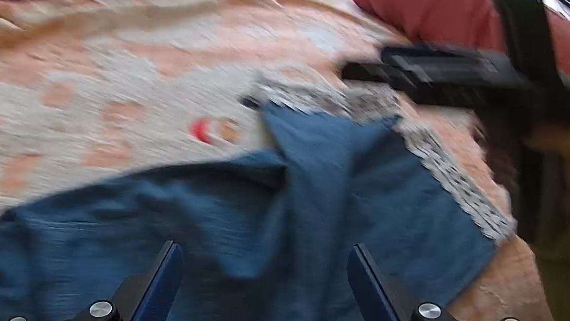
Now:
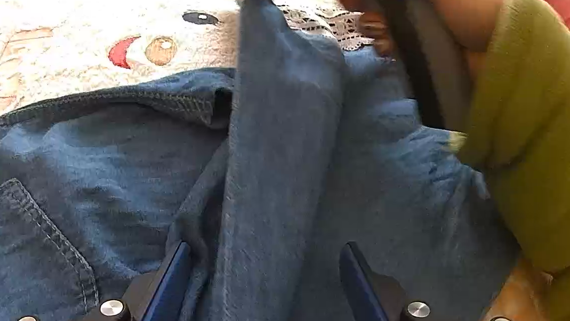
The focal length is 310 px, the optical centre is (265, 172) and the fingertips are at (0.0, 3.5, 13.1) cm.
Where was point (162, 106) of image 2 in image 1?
[241, 173]
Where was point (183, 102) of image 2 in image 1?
[256, 172]
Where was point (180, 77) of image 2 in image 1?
[252, 157]
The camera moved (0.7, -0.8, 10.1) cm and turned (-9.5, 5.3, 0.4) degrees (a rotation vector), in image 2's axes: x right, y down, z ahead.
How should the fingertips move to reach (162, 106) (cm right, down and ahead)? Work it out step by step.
In image 1: (241, 173)
Lens distortion: too large to triangulate
Estimated depth ≈ 14.1 cm
Right of the camera ≈ -4.9 cm
Down from the camera ≈ -3.2 cm
From the fingertips = (right, down, depth) − fingertips = (-4.9, -3.2, 14.1) − (0.0, 3.5, 13.1) = (-4.9, -6.7, 1.0) cm
Between the fingers? no
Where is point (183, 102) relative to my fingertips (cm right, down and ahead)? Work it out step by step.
In image 1: (256, 172)
Lens distortion: too large to triangulate
Estimated depth ≈ 14.0 cm
Right of the camera ≈ -3.9 cm
Down from the camera ≈ -3.3 cm
From the fingertips = (right, down, depth) − fingertips = (-3.9, -3.3, 14.0) − (0.0, 3.5, 13.1) = (-3.9, -6.8, 0.9) cm
Between the fingers? no
